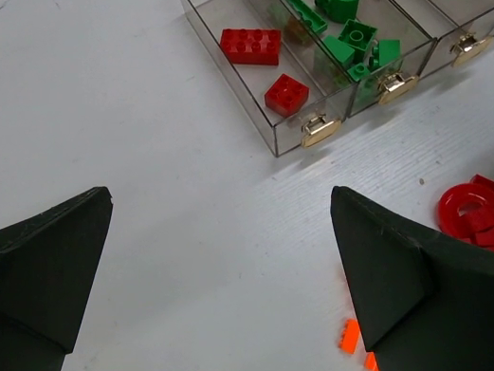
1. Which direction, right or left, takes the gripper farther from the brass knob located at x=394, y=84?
Left.
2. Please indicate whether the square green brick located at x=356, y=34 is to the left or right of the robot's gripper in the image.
Right.
